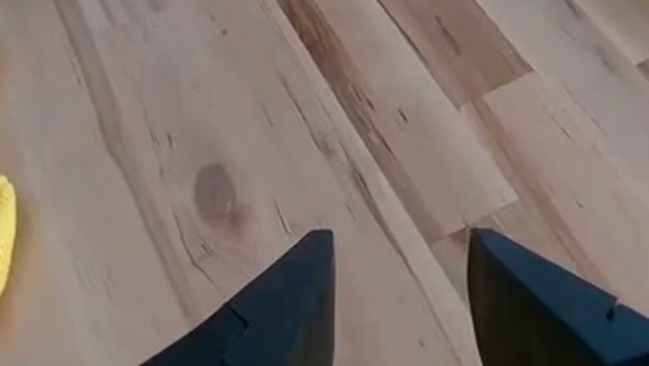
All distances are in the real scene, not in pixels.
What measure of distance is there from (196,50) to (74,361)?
0.144 m

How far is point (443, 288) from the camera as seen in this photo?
8.88 inches

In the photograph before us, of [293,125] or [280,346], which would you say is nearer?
[280,346]

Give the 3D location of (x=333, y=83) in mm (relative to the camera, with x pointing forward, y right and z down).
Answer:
(270, 5, -46)

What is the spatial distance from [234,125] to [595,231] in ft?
0.513

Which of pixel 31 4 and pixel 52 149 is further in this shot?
pixel 31 4

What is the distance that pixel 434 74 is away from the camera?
270 mm

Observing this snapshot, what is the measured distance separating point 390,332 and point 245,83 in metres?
0.128

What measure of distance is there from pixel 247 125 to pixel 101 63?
7.9 centimetres

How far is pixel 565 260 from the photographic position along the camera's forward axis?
228mm

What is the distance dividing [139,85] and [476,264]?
0.214 metres

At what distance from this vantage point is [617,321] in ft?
0.228

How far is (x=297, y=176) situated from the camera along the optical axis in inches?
9.82

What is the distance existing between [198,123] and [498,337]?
198 mm

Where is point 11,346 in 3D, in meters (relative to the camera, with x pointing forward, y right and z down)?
(0.223, -0.113, 0.059)

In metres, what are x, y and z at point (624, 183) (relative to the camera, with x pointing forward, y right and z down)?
(0.242, 0.125, 0.000)

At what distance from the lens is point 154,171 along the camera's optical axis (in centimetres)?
25.3

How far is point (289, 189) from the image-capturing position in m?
0.247

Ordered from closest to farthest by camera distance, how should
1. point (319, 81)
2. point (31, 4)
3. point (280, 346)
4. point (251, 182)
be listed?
point (280, 346) → point (251, 182) → point (319, 81) → point (31, 4)

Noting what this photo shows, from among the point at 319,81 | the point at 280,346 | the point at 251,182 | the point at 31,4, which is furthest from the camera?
the point at 31,4

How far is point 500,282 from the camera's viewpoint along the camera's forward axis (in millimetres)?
87

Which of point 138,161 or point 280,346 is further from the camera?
point 138,161

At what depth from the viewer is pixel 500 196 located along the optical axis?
0.794 feet
